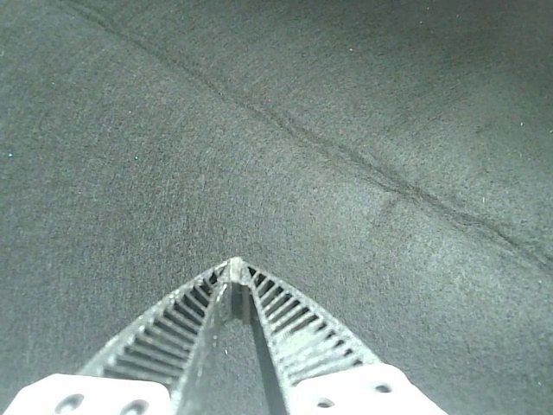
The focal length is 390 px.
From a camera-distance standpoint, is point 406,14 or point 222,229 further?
point 406,14

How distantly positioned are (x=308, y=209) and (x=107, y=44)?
172 mm

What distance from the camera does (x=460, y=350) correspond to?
162 millimetres

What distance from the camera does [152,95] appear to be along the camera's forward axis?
9.13 inches

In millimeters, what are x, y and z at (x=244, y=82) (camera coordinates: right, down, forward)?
(-14, -71, 236)

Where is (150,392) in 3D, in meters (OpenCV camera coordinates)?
(-0.021, 0.033, 0.069)

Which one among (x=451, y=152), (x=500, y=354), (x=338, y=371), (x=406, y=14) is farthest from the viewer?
(x=406, y=14)

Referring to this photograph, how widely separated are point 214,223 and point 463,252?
0.118 metres

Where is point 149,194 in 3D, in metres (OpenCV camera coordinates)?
(-0.061, -0.003, 0.200)

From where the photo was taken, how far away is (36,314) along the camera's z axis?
6.78 inches

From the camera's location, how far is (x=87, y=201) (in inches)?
7.82

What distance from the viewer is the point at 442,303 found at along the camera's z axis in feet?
0.562

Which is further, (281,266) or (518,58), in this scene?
(518,58)

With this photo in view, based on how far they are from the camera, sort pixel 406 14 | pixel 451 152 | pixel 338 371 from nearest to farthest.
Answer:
1. pixel 338 371
2. pixel 451 152
3. pixel 406 14

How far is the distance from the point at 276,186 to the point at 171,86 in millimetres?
94

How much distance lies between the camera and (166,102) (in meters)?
0.229

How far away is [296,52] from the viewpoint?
0.248 metres

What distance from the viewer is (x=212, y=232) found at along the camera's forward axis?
18.9cm

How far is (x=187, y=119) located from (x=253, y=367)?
0.136m

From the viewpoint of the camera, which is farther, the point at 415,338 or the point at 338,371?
the point at 415,338

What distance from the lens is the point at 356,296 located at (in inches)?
6.85

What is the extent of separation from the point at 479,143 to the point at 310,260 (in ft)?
0.376

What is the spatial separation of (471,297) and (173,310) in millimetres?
136
